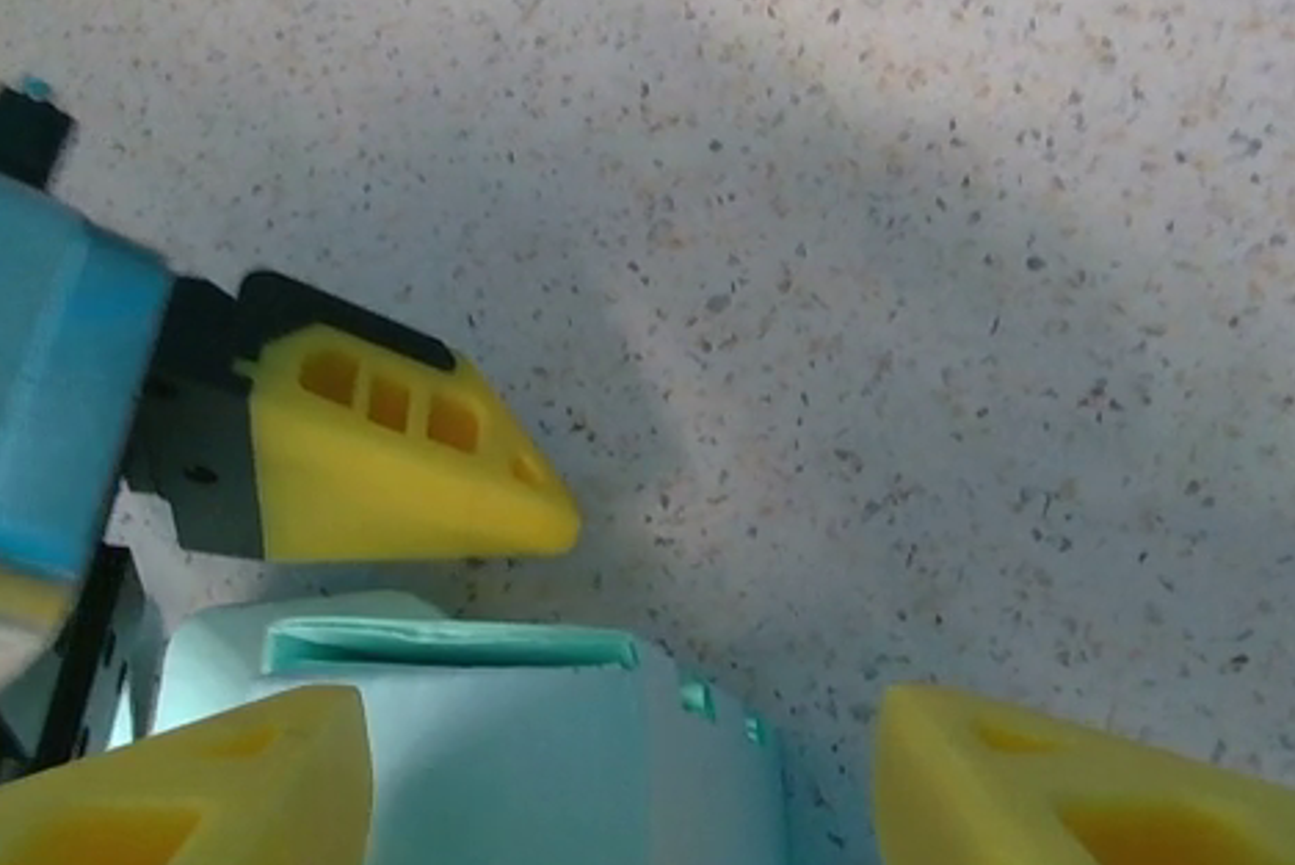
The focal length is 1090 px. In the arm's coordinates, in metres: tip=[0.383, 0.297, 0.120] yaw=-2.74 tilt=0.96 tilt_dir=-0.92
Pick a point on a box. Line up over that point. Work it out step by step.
Box: pixel (517, 824)
Where the gripper would land: (669, 753)
Error right in the image ≈ -0.016 m
Error up in the image ≈ -0.006 m
Image right, in the arm's axes = (cos(yaw), sin(yaw)) = (cos(-2.74), sin(-2.74)) = (-0.920, -0.391)
Image up, in the arm's axes = (-sin(yaw), cos(yaw)) = (0.391, -0.920)
Move = error right · image right + error up · image up = -0.016 · (-0.920, -0.391) + (-0.006) · (0.391, -0.920) = (0.012, 0.012) m
Target = tip + move = (0.383, 0.297) + (0.012, 0.012) = (0.395, 0.309) m
Distance to move = √(0.012² + 0.012²) = 0.017 m
Lined up to begin with (within 0.02 m)? 0.017 < 0.02, so yes
